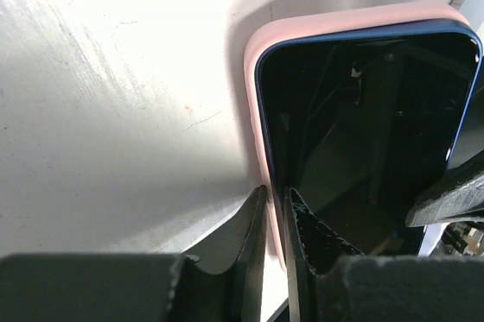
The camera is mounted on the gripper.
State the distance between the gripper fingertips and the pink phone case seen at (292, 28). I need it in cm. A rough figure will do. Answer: 7 centimeters
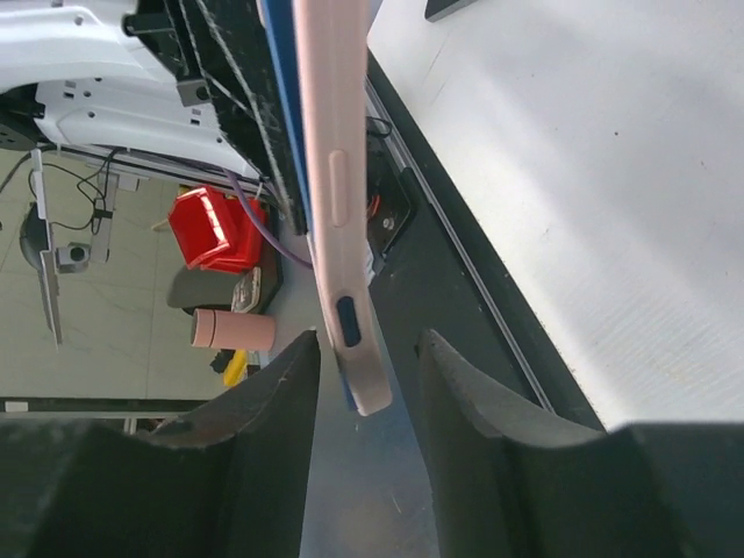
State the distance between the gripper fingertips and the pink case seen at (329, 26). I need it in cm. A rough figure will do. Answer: 10 centimeters
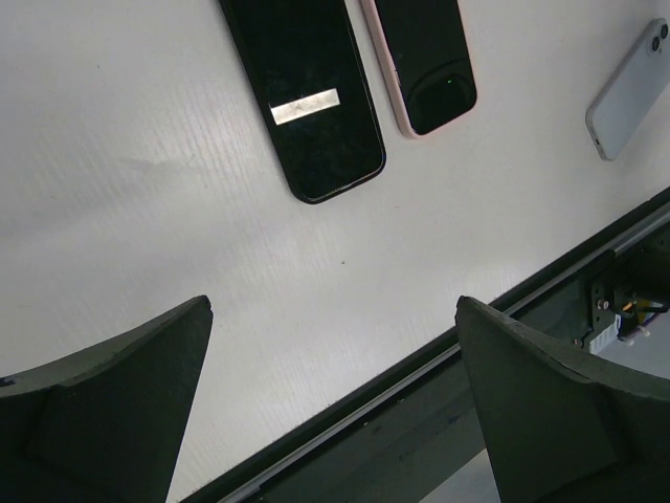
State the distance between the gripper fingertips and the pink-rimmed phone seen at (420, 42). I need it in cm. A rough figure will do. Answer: 23 centimeters
